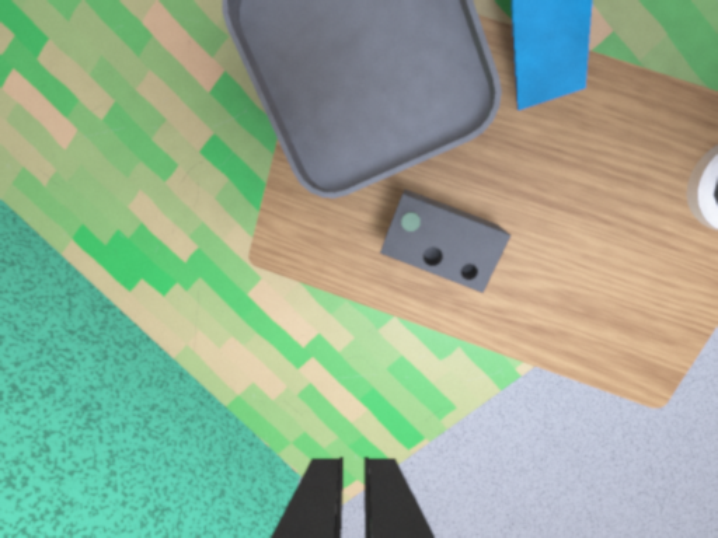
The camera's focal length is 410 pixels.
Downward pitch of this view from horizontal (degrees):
73°
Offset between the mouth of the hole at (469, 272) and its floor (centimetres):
3 cm
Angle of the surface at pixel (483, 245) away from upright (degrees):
90°
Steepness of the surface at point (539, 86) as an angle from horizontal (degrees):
35°
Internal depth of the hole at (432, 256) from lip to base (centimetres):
3 cm
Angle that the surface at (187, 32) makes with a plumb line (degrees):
90°
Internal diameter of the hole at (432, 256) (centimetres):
2 cm
